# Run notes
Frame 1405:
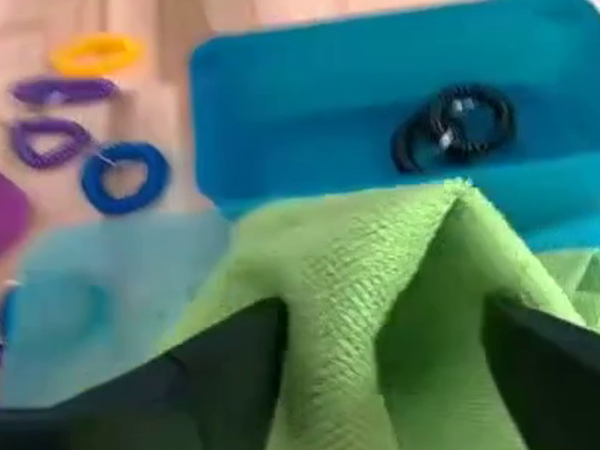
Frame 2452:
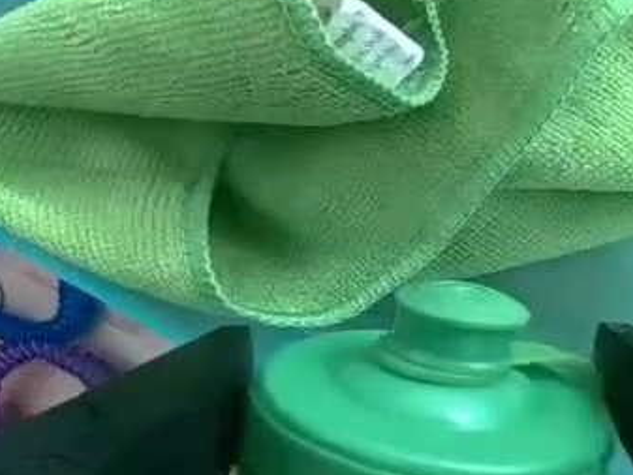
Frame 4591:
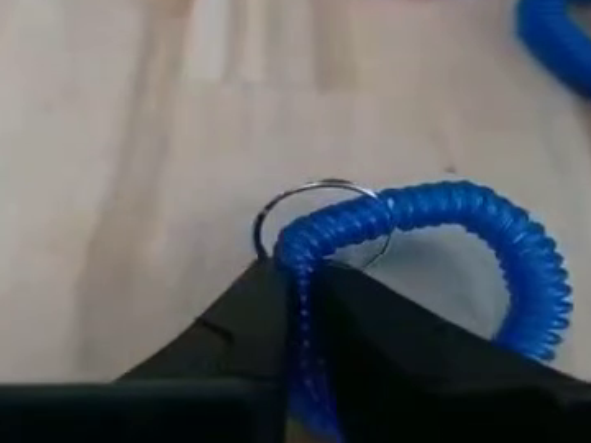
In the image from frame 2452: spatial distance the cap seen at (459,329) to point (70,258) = 104 mm
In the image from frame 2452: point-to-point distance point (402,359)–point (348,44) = 58 mm
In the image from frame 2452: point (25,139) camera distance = 155 mm
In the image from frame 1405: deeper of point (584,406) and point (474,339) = point (474,339)
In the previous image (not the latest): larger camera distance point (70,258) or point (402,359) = point (70,258)
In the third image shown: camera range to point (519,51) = 153 mm
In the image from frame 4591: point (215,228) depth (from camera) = 123 mm
